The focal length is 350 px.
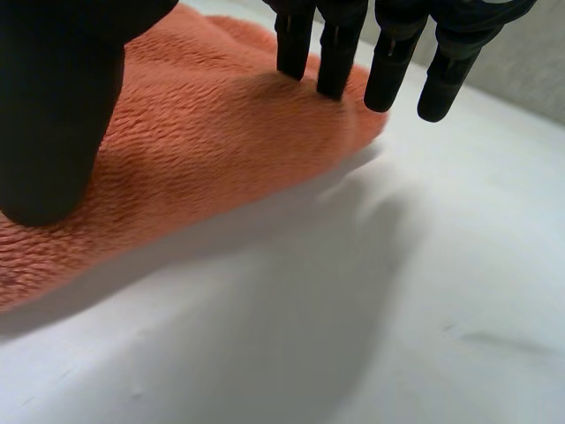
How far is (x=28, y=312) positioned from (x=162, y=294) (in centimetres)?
4.0

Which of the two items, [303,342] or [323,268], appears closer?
[303,342]

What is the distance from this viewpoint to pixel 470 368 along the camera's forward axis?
127 millimetres

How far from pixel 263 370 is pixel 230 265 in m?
0.043

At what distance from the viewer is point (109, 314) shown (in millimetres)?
112

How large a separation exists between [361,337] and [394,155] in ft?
0.531

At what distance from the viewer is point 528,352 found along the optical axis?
14.0cm

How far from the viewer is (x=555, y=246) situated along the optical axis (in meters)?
0.209

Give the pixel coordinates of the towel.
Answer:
(203, 150)

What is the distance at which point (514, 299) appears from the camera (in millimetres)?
162

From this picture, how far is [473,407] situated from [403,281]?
0.174 ft

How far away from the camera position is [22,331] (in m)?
0.103

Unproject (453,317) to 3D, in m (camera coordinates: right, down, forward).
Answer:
(0.073, 0.045, 0.144)

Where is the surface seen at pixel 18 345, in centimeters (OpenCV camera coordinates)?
(-7.6, 4.0, 10.0)

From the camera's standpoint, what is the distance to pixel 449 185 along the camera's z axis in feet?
0.783

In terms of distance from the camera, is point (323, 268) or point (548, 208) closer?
point (323, 268)

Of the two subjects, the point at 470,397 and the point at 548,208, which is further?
the point at 548,208

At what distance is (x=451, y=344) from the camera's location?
0.437 ft
